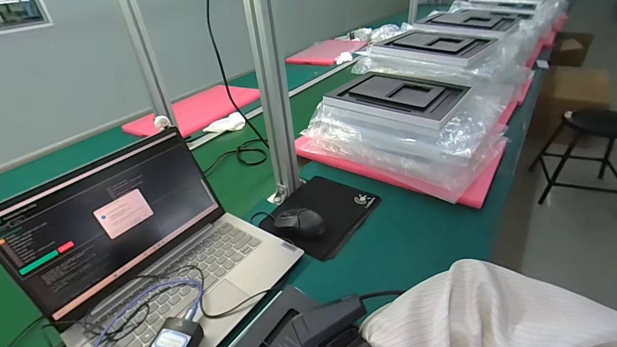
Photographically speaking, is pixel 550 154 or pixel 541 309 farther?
pixel 550 154

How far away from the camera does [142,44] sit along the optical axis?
81.7cm

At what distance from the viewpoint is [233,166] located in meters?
0.918

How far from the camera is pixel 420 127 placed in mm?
695

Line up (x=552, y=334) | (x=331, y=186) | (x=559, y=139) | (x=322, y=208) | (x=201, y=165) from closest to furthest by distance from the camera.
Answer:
1. (x=552, y=334)
2. (x=322, y=208)
3. (x=331, y=186)
4. (x=201, y=165)
5. (x=559, y=139)

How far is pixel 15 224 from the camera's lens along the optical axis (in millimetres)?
451

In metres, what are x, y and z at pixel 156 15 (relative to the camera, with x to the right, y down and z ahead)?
(-0.725, -0.756, 1.499)

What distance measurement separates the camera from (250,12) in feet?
1.716

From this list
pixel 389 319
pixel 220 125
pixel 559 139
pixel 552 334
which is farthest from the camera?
pixel 559 139

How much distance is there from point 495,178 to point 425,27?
702mm

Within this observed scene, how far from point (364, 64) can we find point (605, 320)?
3.115 feet

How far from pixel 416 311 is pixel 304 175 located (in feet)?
1.740

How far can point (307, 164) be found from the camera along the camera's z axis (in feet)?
2.742

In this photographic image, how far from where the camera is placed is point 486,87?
2.696 feet

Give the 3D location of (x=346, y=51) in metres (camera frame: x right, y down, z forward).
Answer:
(0.218, -0.692, 1.781)

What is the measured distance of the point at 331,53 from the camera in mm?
1784

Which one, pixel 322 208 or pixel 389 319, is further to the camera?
pixel 322 208

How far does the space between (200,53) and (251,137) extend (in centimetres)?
85.5

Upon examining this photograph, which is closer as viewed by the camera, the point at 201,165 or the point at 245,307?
the point at 245,307

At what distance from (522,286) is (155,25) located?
5.821 ft

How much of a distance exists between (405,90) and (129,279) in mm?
764

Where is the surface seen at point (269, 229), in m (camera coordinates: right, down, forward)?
(-0.079, 0.112, 0.628)

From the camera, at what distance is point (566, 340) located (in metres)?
0.213
